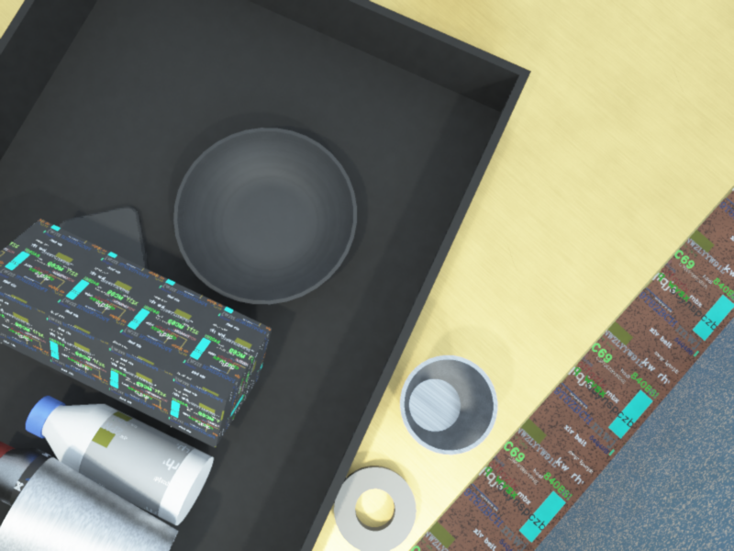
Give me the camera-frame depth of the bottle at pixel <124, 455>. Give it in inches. 20.1in
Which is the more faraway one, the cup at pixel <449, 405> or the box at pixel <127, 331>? The cup
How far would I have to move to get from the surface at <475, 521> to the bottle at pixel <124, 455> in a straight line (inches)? 31.2in
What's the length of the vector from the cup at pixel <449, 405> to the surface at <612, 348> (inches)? 28.9in
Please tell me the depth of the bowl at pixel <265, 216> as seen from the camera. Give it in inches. 23.8in
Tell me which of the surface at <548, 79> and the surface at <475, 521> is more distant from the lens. The surface at <475, 521>
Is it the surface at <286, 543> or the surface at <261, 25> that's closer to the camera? The surface at <286, 543>
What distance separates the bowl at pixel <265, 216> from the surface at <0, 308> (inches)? 8.6in
